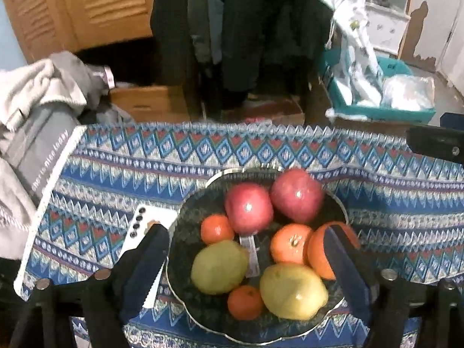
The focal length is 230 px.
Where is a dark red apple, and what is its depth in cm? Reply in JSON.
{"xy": [298, 196], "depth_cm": 27.3}
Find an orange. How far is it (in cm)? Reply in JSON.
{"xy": [245, 303], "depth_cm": 23.3}
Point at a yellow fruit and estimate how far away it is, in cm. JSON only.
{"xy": [293, 291], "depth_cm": 21.3}
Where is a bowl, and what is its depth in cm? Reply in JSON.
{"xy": [207, 310], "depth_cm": 25.6}
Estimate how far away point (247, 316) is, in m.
0.230
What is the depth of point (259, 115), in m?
0.808
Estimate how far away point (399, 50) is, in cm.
64.8
